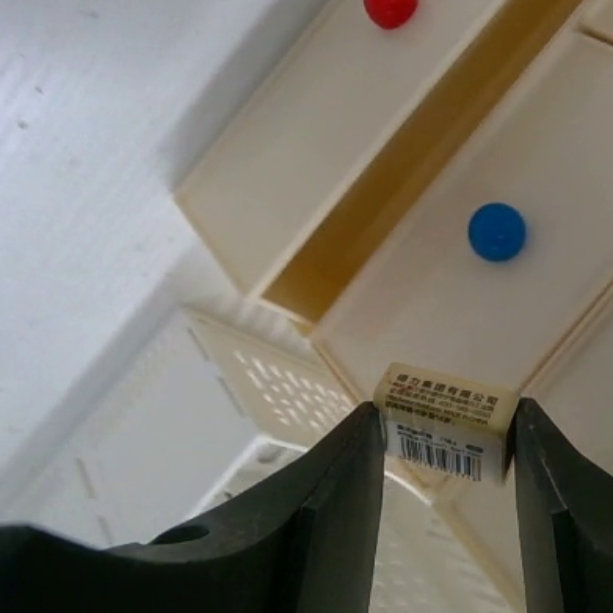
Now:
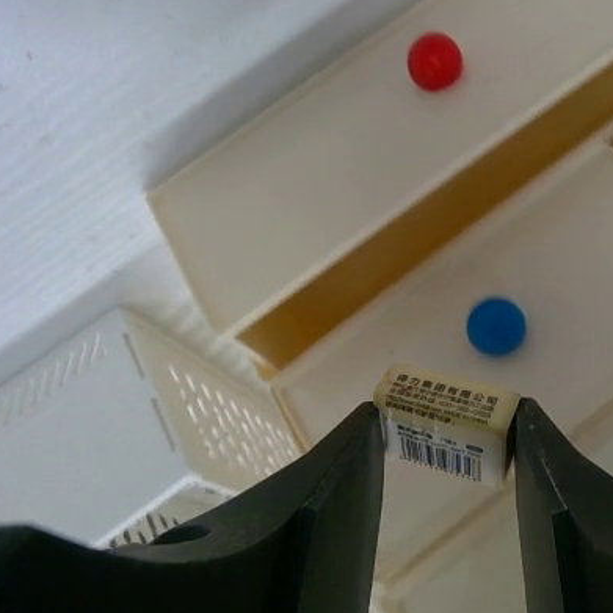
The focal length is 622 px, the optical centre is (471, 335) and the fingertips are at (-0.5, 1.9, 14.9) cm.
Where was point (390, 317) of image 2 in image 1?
[402, 248]
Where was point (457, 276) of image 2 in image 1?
[454, 196]
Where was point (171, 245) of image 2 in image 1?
[202, 237]
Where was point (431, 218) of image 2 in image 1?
[416, 146]
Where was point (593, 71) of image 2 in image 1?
out of view
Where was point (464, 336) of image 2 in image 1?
[468, 247]
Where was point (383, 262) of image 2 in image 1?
[382, 199]
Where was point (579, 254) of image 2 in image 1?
[565, 144]
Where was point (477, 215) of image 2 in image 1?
[462, 134]
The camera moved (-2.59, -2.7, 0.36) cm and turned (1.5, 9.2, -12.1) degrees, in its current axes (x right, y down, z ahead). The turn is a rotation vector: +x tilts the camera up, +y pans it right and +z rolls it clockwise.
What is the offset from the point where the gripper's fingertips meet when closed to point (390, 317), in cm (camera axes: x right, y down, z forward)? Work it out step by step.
In image 1: (402, 248)
Lens distortion: small
Corrected for the turn = (402, 248) rotated by (-1.5, -9.2, 12.1) degrees = (318, 239)
Disparity in y = 239 - 317 = -78 px
Pixels from centre = 239 - 335 = -96 px
Depth = (focal length * move down - pixels from centre * move ahead) / disparity = (622 * (-2.7) - (-96) * 0.36) / (-78) = (-1679.4 - (-34.56)) / (-78) = -1644.84 / (-78) = 21.1 cm
Right of the camera = (x - centre x) * depth / focal length = (390 - 471) * 21.1 / 622 = -2.7 cm
Down from the camera = (y - centre y) * depth / focal length = (317 - 335) * 21.1 / 622 = -0.6 cm
Offset = (right, down, depth) - fingertips = (-2.7, -0.6, 21.1) - (-0.5, 1.9, 14.9) = (-2.2, -2.5, 6.2) cm
Is that point where the fingertips would close? no
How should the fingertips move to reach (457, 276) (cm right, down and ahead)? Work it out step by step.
In image 1: (454, 196)
Lens distortion: small
Corrected for the turn = (454, 196) rotated by (-1.5, -9.2, 12.1) degrees = (382, 200)
Disparity in y = 200 - 276 = -76 px
Pixels from centre = 200 - 335 = -135 px
Depth = (focal length * move down - pixels from centre * move ahead) / disparity = (622 * (-2.7) - (-135) * 0.36) / (-76) = (-1679.4 - (-48.6)) / (-76) = -1630.8 / (-76) = 21.5 cm
Right of the camera = (x - centre x) * depth / focal length = (457 - 471) * 21.5 / 622 = -0.5 cm
Down from the camera = (y - centre y) * depth / focal length = (276 - 335) * 21.5 / 622 = -2.0 cm
Offset = (right, down, depth) - fingertips = (-0.5, -2.0, 21.5) - (-0.5, 1.9, 14.9) = (0.0, -3.9, 6.6) cm
Is that point where the fingertips would close? no
